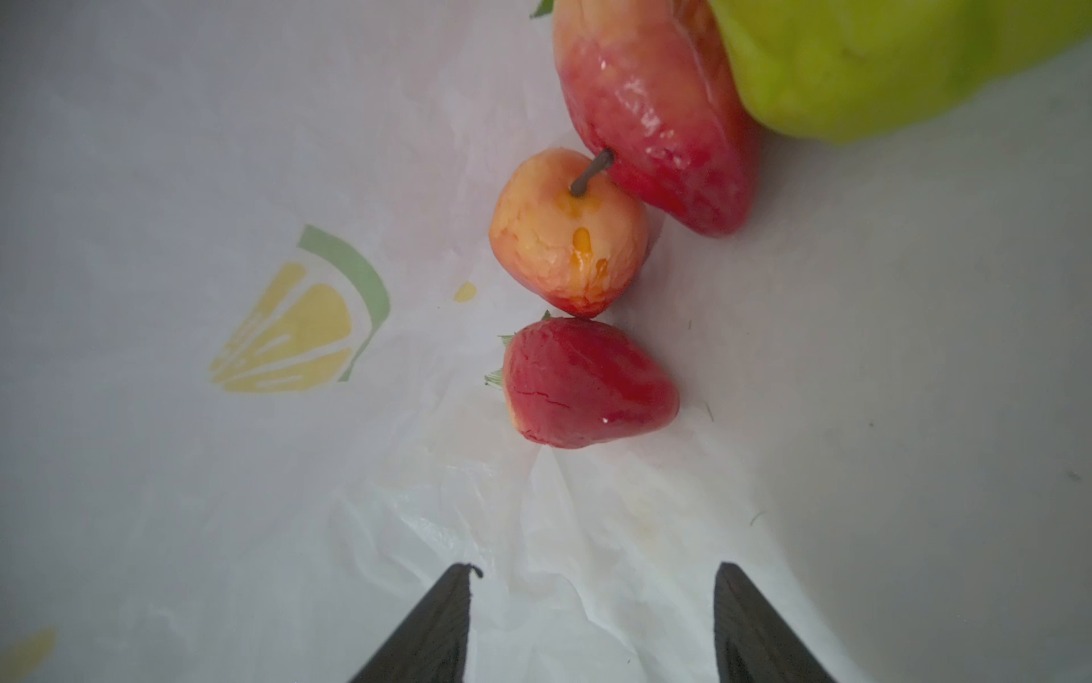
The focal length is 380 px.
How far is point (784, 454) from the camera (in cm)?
10.5
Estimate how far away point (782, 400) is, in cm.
10.4
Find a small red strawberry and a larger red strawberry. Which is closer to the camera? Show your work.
Small red strawberry: pixel (584, 383), depth ≈ 11.4 cm
Larger red strawberry: pixel (656, 117), depth ≈ 7.9 cm
Compare the depths: 7.9 < 11.4
Closer: larger red strawberry
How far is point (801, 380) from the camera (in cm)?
9.9
